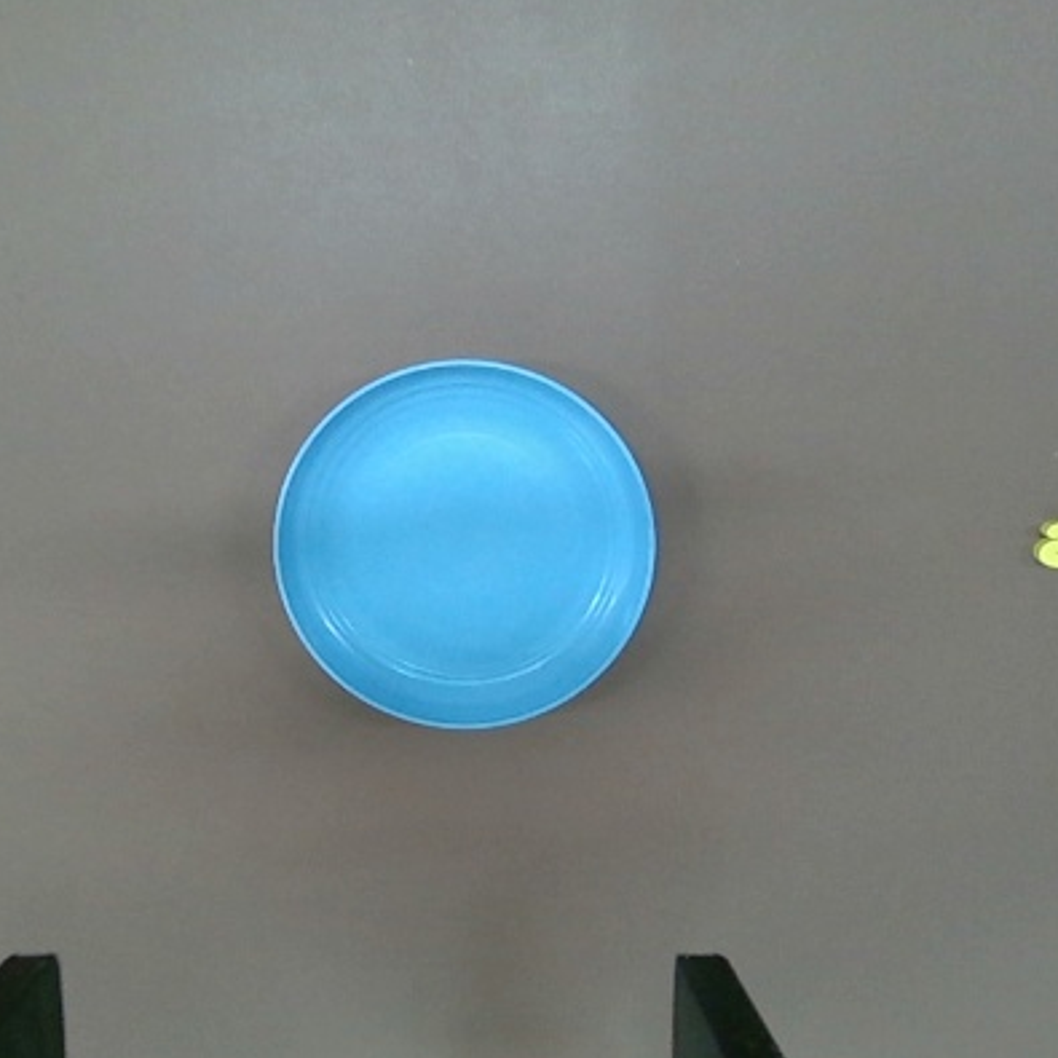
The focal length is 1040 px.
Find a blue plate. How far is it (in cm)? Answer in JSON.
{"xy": [467, 518], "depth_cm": 55.1}
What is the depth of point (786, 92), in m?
0.496
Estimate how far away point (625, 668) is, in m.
0.579
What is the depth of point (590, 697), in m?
0.585
